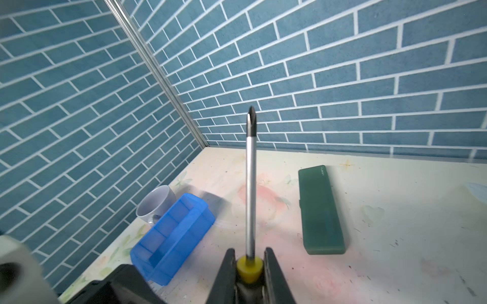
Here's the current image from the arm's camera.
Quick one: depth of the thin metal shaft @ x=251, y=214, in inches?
3.6 inches

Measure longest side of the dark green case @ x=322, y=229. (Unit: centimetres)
19.5 centimetres

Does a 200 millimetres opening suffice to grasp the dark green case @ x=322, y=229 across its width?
yes

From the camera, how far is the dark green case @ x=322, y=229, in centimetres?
32.6 centimetres

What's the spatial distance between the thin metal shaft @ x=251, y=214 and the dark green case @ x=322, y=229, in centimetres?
29.6 centimetres

